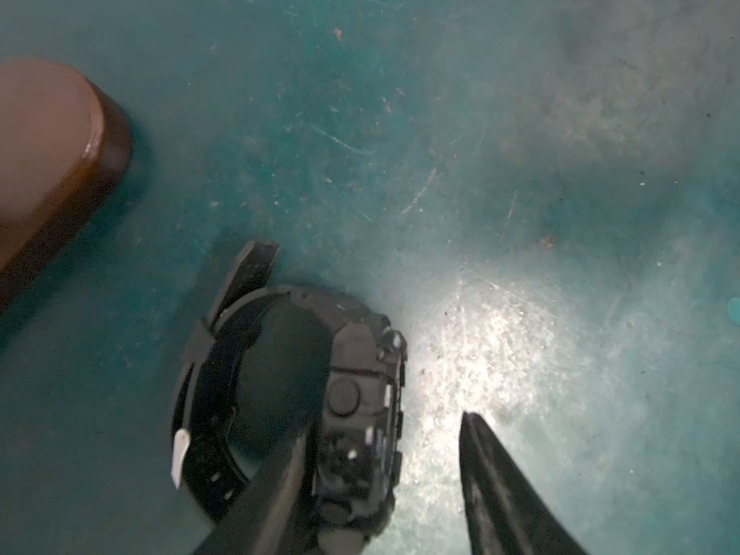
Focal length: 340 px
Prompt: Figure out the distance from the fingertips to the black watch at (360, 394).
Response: 27 millimeters from the fingertips.

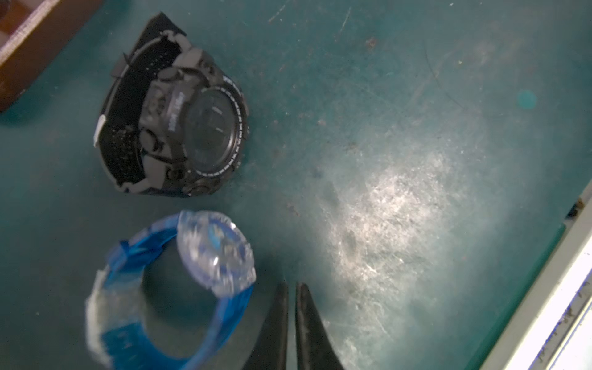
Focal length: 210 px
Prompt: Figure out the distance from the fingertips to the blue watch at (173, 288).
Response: 69 millimeters from the fingertips.

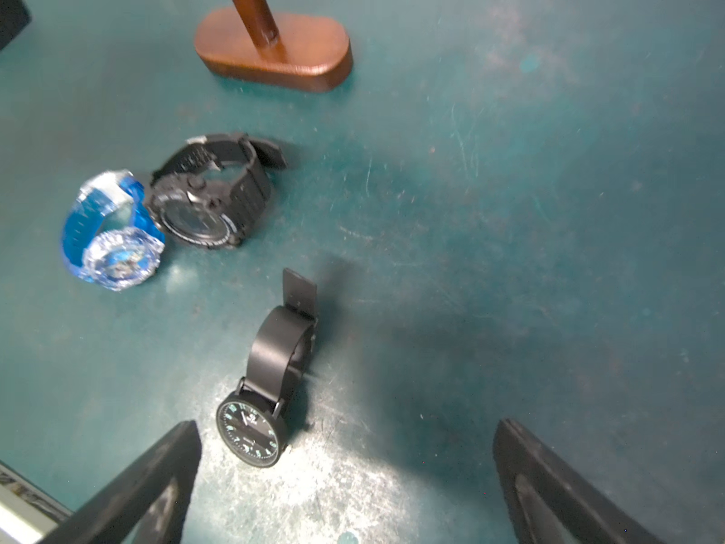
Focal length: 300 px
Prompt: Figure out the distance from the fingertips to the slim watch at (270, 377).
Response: 64 millimeters from the fingertips.

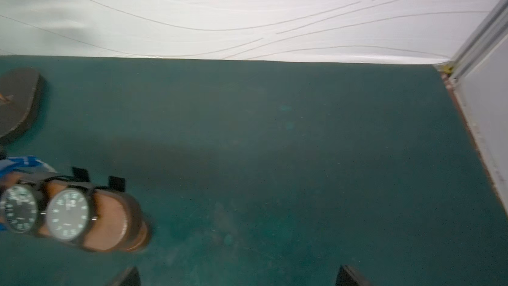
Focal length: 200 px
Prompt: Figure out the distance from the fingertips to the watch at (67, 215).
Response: 158 millimeters from the fingertips.

